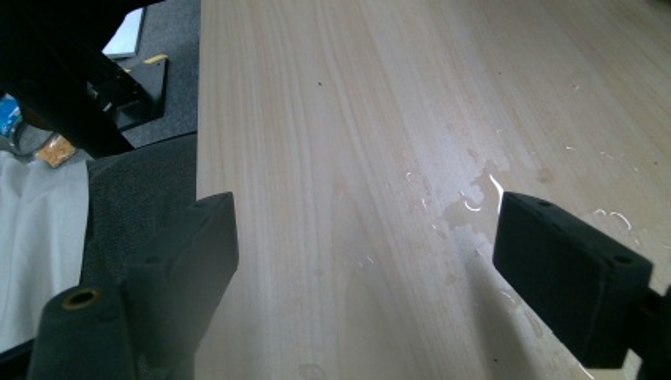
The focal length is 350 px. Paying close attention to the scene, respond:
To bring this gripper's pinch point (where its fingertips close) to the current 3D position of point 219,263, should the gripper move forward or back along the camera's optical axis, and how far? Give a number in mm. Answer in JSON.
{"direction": "back", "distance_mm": 26}

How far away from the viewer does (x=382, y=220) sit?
0.462ft

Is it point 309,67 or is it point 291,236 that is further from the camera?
point 309,67

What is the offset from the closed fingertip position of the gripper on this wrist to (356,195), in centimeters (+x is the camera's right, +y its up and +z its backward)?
(0.1, 0.4, -3.6)

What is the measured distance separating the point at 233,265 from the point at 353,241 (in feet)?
0.186

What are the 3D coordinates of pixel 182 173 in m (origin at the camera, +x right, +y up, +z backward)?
(-0.114, 0.012, -0.258)

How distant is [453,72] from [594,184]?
0.077m

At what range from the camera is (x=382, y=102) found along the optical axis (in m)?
0.167

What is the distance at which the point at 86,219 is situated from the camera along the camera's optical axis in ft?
0.801

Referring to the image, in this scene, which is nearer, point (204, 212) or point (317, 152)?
point (204, 212)

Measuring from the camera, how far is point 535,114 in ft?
0.469

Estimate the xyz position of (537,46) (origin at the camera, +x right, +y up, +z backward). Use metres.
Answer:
(0.093, 0.066, -0.157)

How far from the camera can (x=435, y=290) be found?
0.124 m

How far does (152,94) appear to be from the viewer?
127.4cm

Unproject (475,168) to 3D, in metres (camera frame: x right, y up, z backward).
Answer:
(0.057, 0.009, -0.140)

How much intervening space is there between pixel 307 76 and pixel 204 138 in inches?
2.59

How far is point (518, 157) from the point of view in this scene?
5.40 inches

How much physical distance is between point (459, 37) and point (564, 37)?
0.046 m

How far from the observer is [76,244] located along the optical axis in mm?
235

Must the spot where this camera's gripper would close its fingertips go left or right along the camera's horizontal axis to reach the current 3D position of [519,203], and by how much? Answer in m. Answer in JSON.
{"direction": "right", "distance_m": 0.036}

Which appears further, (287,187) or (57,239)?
(57,239)

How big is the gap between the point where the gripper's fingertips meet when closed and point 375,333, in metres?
0.047

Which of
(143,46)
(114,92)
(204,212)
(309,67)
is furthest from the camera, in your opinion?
(143,46)

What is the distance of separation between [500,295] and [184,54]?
1487 mm

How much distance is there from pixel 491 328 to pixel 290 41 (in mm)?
180

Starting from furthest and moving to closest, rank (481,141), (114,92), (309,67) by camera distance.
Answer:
(114,92) → (309,67) → (481,141)

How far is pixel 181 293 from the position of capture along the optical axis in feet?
0.218
